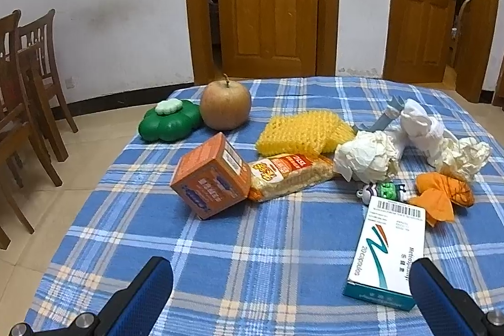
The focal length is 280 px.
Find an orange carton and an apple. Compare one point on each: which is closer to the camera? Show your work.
Orange carton: pixel (210, 175), depth ≈ 20.5 cm
Apple: pixel (226, 104), depth ≈ 32.6 cm
Comparison: 20.5 < 32.6
Closer to the camera: orange carton
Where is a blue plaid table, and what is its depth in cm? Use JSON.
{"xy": [278, 333], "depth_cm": 15.4}
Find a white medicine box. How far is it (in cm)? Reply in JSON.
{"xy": [388, 258], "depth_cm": 17.8}
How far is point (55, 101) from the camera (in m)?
1.617
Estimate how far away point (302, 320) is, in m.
0.162
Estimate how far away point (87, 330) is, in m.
0.054
